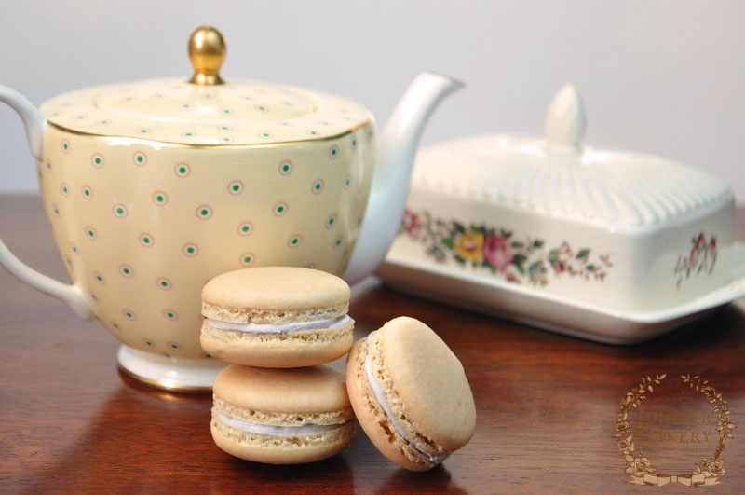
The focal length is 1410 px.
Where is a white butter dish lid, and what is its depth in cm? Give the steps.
Location: (569, 174)
Opposite edges: (418, 158), (731, 197)
Size in the image = sqrt((731 - 418)**2 + (197 - 158)**2) = 315 px
True size ~ 14.2 cm
Distance from the camera = focal length * true size / size in the image = 1410 * 14.2 / 315 = 63.6 cm
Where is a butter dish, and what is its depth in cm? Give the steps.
Location: (567, 233)
Opposite edges: (408, 213), (743, 255)
Size in the image = sqrt((743 - 408)**2 + (255 - 213)**2) = 338 px
True size ~ 14.9 cm
Distance from the camera = focal length * true size / size in the image = 1410 * 14.9 / 338 = 62.2 cm
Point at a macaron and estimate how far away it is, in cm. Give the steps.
Location: (410, 393)
Opposite edges: (380, 328), (441, 460)
Size in the image = sqrt((441 - 380)**2 + (460 - 328)**2) = 145 px
True size ~ 4.9 cm
Distance from the camera = focal length * true size / size in the image = 1410 * 4.9 / 145 = 47.6 cm
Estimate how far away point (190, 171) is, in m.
0.500
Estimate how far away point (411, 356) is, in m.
0.468
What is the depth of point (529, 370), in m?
0.576
